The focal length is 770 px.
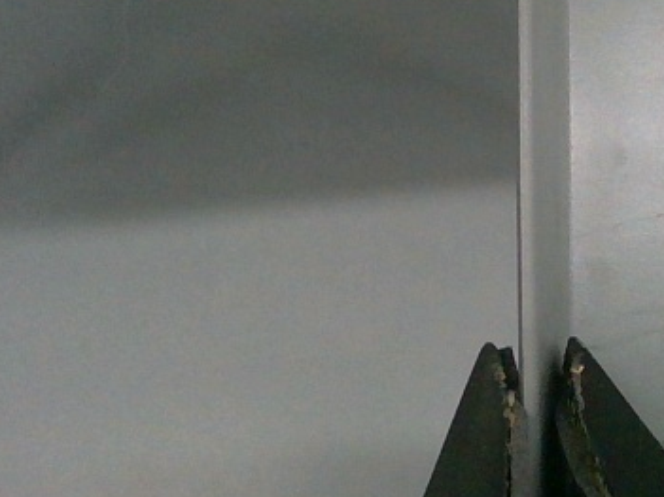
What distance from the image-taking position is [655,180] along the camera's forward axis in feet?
0.33

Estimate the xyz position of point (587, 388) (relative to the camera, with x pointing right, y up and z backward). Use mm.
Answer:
(28, -16, -82)

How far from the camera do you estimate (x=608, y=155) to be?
0.353ft

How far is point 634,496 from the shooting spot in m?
0.07

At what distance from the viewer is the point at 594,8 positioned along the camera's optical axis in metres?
0.12

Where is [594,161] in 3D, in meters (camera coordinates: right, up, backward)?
(0.039, 0.013, -0.111)

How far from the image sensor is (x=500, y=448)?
77mm

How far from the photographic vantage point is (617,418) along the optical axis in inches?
3.06

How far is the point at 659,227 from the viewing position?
10.0 centimetres

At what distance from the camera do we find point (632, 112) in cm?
10.6

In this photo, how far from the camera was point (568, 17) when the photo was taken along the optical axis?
0.13 metres

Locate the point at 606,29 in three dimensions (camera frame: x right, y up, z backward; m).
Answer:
(0.044, 0.036, -0.117)
